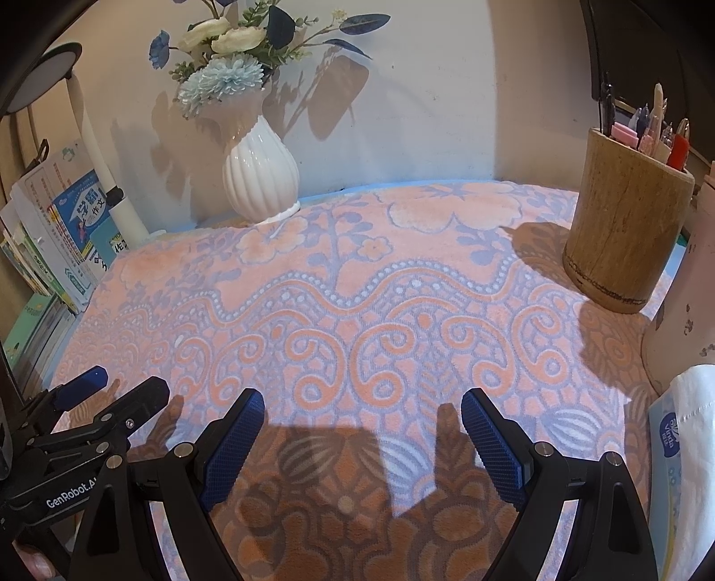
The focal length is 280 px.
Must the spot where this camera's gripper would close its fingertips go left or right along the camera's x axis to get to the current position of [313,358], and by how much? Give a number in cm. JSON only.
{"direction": "left", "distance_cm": 2.9}

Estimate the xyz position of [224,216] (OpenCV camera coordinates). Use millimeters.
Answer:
(-223, -164, 390)

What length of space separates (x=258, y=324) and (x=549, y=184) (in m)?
0.439

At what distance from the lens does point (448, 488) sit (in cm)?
10.2

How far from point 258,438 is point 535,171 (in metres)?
0.457

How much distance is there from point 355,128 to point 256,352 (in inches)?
12.08

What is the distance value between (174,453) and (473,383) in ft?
0.451

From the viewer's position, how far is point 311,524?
3.89 inches

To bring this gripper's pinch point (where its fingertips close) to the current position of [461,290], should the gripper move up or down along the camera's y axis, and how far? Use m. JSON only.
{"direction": "up", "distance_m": 0.055}

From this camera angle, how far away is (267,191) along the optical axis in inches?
10.63

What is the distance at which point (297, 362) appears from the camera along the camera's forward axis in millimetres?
164

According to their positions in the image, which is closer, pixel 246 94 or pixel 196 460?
pixel 196 460

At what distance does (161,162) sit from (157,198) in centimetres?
7.5

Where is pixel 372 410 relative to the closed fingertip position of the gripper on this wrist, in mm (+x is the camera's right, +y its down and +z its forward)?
(5, 12, 7)

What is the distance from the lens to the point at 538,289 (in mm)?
167

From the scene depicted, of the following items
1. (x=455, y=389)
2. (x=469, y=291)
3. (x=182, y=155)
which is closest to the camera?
(x=455, y=389)

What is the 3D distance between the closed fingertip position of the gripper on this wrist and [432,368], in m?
0.043

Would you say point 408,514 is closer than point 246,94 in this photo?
Yes

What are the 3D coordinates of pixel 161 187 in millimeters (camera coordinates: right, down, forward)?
(-356, -233, 359)

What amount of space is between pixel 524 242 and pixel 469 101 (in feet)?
0.714

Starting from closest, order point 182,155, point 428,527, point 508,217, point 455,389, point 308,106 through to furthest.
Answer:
point 428,527
point 455,389
point 508,217
point 308,106
point 182,155

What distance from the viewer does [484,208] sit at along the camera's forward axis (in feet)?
0.810

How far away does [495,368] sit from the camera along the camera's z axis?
5.41 inches

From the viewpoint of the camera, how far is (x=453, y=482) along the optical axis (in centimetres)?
10.4

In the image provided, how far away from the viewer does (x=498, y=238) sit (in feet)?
0.694

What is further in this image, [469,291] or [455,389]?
[469,291]

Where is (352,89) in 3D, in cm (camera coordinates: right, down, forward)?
(-1.0, -28.6, 26.0)
